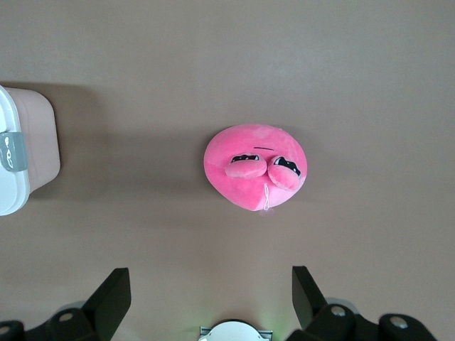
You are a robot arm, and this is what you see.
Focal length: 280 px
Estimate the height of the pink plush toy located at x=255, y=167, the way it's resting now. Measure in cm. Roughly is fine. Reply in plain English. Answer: Its top is 18 cm up.
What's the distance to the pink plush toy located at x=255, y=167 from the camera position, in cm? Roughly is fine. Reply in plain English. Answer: 40 cm from the camera.
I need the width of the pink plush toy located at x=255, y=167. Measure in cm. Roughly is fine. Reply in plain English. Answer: It measures about 17 cm.
